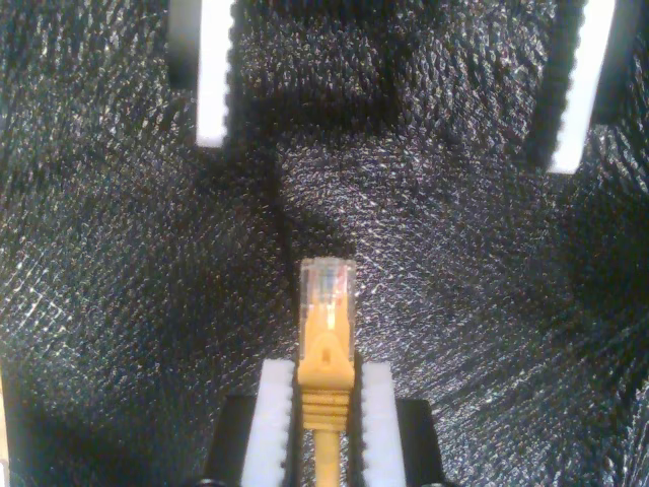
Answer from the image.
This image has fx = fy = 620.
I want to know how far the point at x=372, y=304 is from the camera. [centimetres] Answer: 46
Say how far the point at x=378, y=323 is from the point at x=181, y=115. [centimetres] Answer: 21
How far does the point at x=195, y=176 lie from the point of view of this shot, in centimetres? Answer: 45
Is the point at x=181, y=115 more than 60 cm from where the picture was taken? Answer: no
